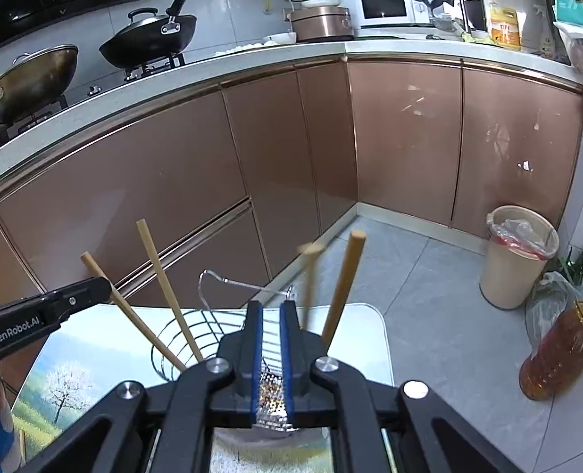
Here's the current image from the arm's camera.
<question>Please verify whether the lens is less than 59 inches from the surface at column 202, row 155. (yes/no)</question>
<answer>yes</answer>
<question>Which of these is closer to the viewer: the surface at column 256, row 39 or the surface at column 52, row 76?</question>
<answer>the surface at column 52, row 76</answer>
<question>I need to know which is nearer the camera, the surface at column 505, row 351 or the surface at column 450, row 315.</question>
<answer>the surface at column 505, row 351</answer>
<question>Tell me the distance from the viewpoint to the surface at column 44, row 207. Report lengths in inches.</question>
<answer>roughly 15.1 inches</answer>
